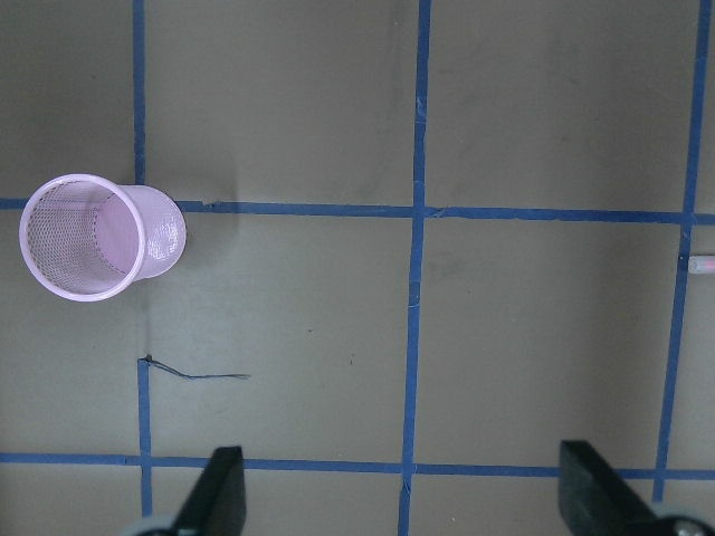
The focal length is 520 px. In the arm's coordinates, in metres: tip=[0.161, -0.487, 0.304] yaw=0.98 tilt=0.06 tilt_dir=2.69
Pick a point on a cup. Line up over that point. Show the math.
Cup: at (95, 237)
Spot straight below the gripper: (377, 312)
Offset right in the image ≈ -0.246 m
Offset up in the image ≈ 0.074 m
Image right, in the arm's axes = (cos(yaw), sin(yaw)) = (cos(0.98), sin(0.98)) = (0.557, 0.830)
Image up, in the arm's axes = (-sin(yaw), cos(yaw)) = (-0.830, 0.557)
Move = offset right × image right + offset up × image up = -0.246 × (0.557, 0.830) + 0.074 × (-0.830, 0.557) = (-0.198, -0.163) m
Target = tip + move = (0.161, -0.487) + (-0.198, -0.163) = (-0.037, -0.650) m
Length of the move = √((-0.198)² + (-0.163)²) = 0.256 m
Lined up to begin with (within 0.02 m)? 0.256 ≥ 0.02, so no
